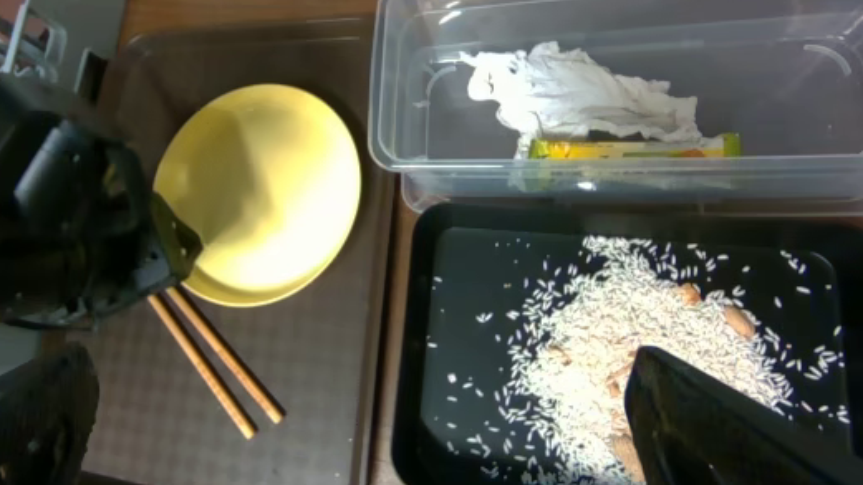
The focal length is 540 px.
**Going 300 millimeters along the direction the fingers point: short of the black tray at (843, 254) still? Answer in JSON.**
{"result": false}

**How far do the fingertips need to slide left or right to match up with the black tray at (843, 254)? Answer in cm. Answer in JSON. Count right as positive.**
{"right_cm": 30}

